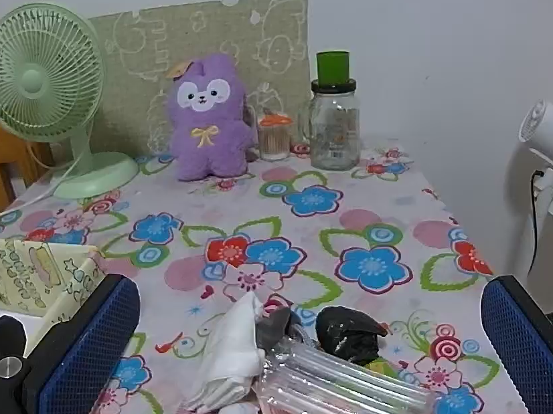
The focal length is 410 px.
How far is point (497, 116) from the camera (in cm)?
81.2
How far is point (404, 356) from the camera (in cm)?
30.9
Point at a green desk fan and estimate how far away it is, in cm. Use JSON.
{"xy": [45, 91], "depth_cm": 50.1}
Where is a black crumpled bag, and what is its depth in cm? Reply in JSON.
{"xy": [347, 332], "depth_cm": 28.5}
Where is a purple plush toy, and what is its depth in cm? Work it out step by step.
Location: (205, 118)
Edges: (170, 120), (244, 114)
Span in the image = √((244 − 170)² + (120 − 114)²) = 74 px
Real span ≈ 12.7 cm
Depth = focal length × real span ÷ span in the image = 410 × 12.7 ÷ 74 = 70.4 cm
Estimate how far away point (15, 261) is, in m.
0.306
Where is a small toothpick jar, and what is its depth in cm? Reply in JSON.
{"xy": [273, 137], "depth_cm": 70.7}
